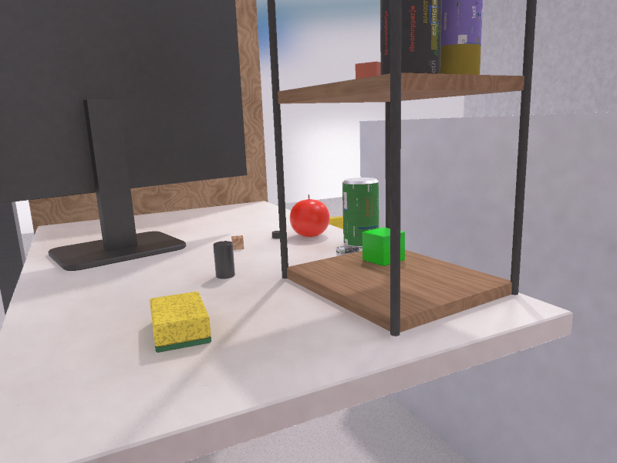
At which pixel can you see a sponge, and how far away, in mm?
(180,322), 497 mm

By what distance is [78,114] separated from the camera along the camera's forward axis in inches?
32.84

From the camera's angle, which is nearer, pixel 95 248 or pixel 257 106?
pixel 95 248

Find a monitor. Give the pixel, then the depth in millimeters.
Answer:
(117, 109), 848 millimeters

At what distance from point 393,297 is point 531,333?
6.59 inches

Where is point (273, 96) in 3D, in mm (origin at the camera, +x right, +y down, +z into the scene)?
(-48, -187, 657)

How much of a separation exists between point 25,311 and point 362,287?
44.2 centimetres

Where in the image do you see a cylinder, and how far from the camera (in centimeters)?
(224, 259), 71.7 centimeters

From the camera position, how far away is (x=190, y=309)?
52.8 centimetres

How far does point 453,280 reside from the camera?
62.9 cm

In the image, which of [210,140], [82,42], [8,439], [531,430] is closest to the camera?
[8,439]

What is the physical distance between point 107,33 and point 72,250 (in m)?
0.399

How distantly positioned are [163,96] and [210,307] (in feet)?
1.635

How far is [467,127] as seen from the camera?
1.139m

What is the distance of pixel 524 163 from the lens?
0.577 metres

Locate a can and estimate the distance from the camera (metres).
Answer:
(359, 208), 0.847 metres

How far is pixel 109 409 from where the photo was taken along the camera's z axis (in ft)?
1.306

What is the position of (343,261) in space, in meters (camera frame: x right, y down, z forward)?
(0.054, 0.047, 0.731)

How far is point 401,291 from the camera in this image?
0.597m

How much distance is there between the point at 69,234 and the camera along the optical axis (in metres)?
1.085

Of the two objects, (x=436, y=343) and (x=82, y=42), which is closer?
(x=436, y=343)
